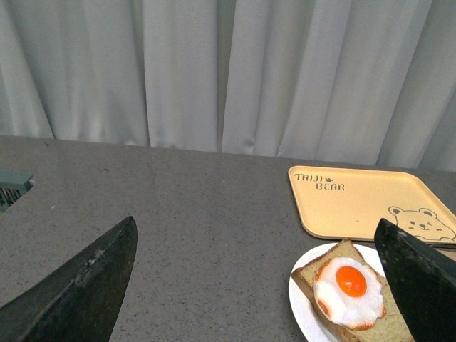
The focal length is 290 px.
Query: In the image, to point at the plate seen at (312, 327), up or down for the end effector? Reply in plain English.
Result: Move down in the image.
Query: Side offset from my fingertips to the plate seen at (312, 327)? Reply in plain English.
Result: Best guess: 9 cm to the right.
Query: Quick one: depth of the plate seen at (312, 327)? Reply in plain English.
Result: 34 cm from the camera.
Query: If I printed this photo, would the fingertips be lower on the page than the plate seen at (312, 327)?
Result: No.
